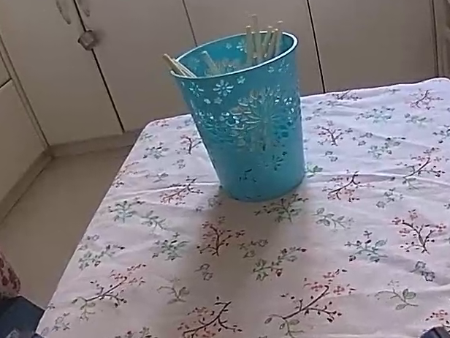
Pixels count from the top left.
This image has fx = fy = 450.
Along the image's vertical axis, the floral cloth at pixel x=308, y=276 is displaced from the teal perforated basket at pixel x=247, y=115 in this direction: down.
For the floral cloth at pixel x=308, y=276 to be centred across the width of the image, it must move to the left.
